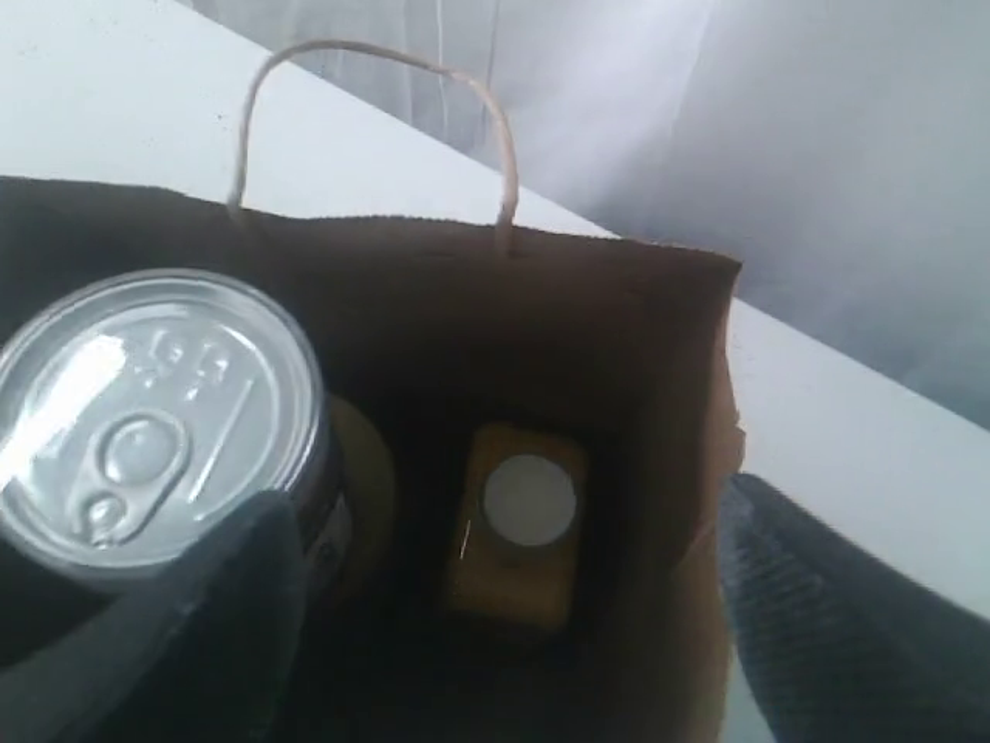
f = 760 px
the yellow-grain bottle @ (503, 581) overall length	74 mm
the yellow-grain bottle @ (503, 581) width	48 mm
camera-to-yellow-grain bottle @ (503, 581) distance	297 mm
